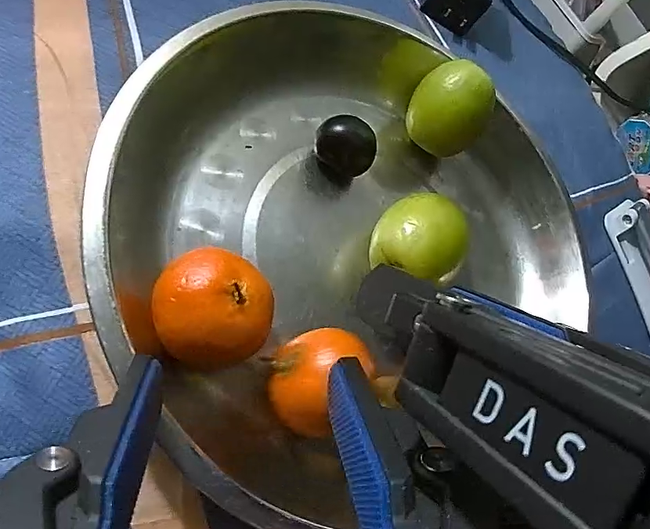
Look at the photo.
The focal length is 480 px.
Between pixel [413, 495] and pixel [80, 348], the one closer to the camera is pixel [413, 495].
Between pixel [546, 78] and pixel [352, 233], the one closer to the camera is pixel [352, 233].
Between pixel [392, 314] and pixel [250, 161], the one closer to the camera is pixel [392, 314].
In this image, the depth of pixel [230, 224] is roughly 7.3 inches.
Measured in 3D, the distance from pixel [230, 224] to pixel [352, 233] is 2.2 inches.
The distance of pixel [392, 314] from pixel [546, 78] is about 12.4 inches.
